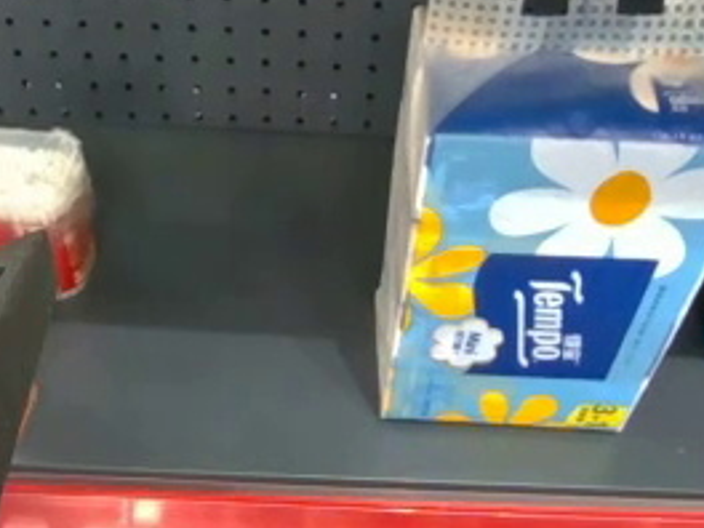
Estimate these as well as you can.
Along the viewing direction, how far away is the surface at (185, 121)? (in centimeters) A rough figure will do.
64 centimeters, roughly.
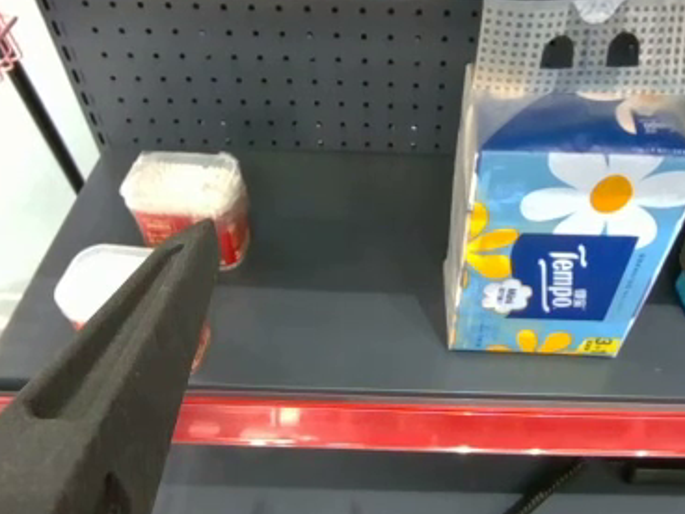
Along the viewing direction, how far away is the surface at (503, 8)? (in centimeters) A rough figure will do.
32 centimeters, roughly.
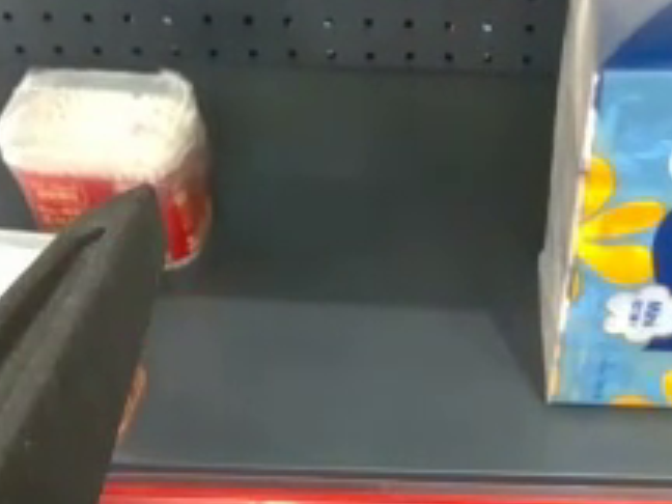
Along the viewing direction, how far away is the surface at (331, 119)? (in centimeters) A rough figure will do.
61 centimeters, roughly.
